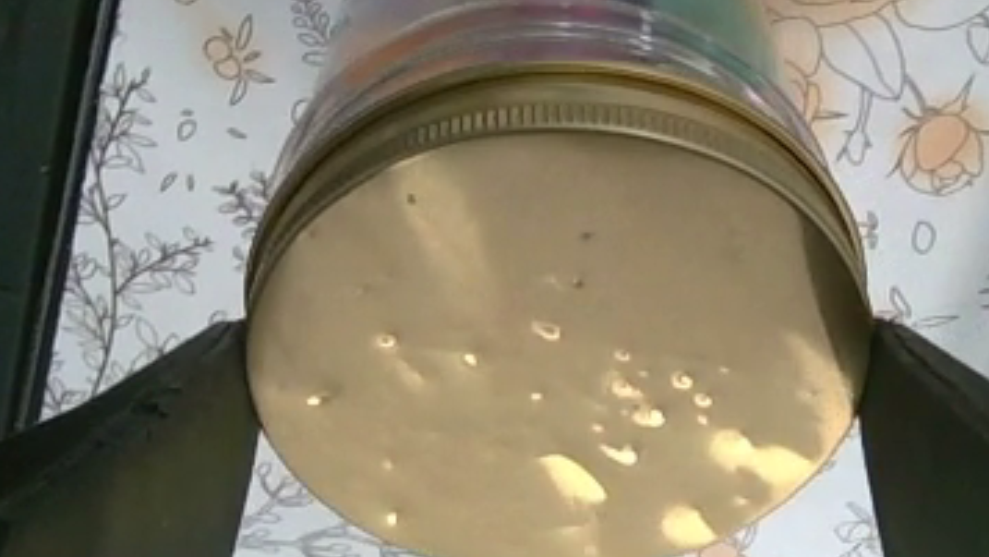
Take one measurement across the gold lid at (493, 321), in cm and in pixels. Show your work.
Actual size: about 7.7 cm
Edge pixels: (250, 321), (868, 321)
Apparent size = 868 - 250 = 618 px
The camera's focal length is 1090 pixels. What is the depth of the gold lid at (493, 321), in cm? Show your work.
Depth = focal length * actual size / apparent size = 1090 * 7.7 / 618 = 13.6 cm
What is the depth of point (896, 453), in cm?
13.2
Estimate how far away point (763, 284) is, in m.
0.132
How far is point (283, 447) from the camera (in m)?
0.145
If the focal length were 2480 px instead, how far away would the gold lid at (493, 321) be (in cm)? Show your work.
Depth = focal length * actual size / apparent size = 2480 * 7.7 / 618 = 30.9 cm
